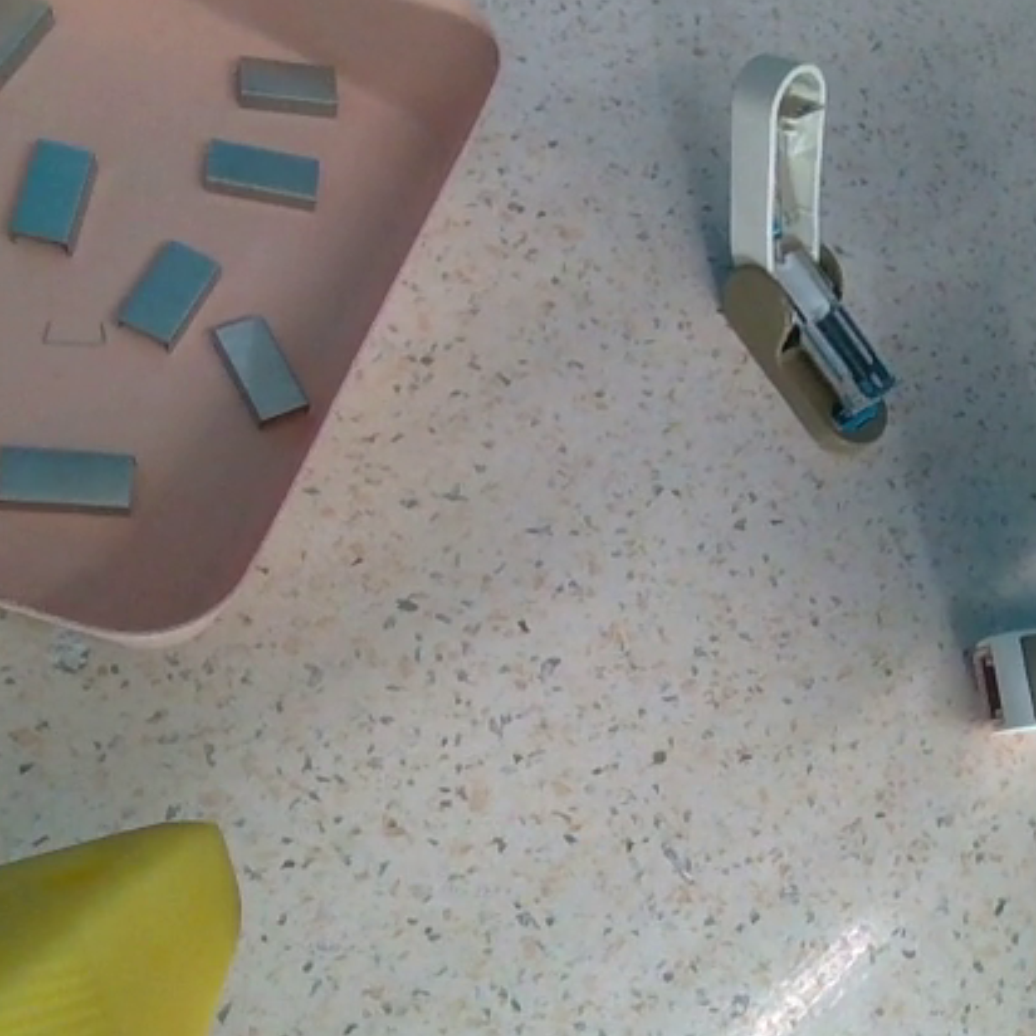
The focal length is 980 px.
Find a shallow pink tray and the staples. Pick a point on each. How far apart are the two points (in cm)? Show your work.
Shallow pink tray: at (365, 222), depth ≈ 26.3 cm
Staples: at (167, 295), depth ≈ 23.4 cm
Gap in the image plane ≈ 4.7 cm
Depth gap = 26.3 − 23.4 = 2.9 cm
Distance = √(gap in the image plane² + depth gap²) = √(4.7² + 2.9²) = 5.5 cm
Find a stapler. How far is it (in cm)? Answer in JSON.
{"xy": [803, 297], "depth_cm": 28.7}
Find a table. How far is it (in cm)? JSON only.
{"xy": [604, 750], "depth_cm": 24.6}
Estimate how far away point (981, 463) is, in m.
0.325
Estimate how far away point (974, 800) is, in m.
0.283
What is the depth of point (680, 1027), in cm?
23.2
